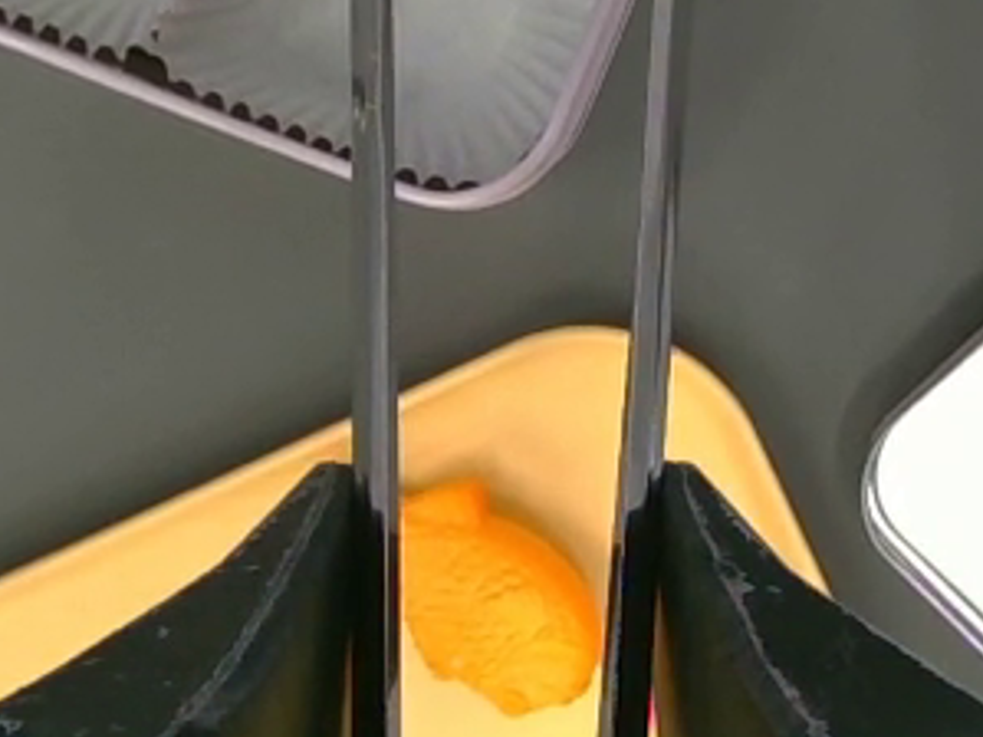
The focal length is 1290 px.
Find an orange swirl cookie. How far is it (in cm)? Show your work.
Pixel: (501, 616)
Endpoints: (432, 672), (543, 538)
Size in pixels = sqrt((543 - 432)^2 + (672 - 538)^2) = 174 px
Physical size: about 3.6 cm
Depth = focal length * physical size / size in pixels = 1290 * 3.6 / 174 = 26.7 cm
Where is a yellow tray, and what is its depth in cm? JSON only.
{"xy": [530, 419], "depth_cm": 25.8}
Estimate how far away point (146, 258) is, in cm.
26.1
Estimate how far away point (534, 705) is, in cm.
25.3
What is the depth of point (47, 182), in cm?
25.9
